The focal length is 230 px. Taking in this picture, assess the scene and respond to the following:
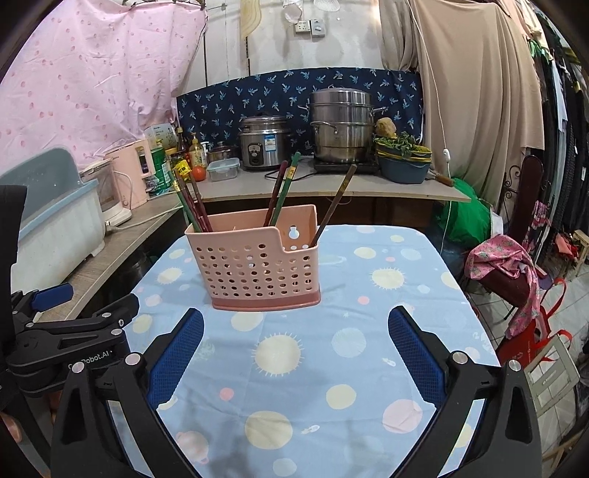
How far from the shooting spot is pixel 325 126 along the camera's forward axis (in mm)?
821

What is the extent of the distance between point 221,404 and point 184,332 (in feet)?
0.675

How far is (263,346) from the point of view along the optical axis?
11.61 inches

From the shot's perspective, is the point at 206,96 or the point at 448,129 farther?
the point at 206,96

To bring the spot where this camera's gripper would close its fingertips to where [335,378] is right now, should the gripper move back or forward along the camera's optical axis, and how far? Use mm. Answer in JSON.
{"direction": "forward", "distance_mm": 116}

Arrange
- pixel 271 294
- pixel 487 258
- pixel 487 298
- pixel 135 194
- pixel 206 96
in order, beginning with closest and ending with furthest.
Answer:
pixel 271 294 < pixel 135 194 < pixel 487 258 < pixel 206 96 < pixel 487 298

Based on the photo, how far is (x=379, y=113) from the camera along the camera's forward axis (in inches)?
40.44

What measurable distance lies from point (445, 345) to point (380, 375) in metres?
0.113

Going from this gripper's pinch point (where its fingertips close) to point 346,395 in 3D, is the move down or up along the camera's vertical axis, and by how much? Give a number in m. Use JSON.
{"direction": "down", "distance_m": 0.138}

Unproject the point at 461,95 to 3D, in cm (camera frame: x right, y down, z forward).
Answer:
(87.8, -80.5, 75.7)

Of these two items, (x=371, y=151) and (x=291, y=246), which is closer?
(x=291, y=246)

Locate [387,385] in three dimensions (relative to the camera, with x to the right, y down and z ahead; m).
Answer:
(0.112, 0.168, 0.225)

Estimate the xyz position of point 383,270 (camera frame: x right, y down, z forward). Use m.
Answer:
(0.167, 0.045, 0.413)

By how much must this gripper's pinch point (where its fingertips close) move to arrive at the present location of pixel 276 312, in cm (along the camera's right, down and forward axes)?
(-3.2, 6.6, 22.0)

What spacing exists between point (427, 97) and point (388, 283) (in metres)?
1.098

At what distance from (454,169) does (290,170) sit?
4.090 ft

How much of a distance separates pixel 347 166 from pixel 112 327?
0.927 m

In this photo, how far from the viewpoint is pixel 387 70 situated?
0.902 meters

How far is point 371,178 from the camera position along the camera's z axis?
2.852 ft

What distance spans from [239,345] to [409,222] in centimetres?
85.5

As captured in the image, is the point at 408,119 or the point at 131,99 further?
the point at 408,119

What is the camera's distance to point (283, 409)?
0.216m

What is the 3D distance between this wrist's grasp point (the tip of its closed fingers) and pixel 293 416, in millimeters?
174

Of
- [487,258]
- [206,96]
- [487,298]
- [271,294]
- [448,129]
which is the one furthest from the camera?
[487,298]

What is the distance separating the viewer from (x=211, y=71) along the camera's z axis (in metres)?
1.038

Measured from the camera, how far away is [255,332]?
0.318 meters

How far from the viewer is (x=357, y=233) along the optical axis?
0.544 m
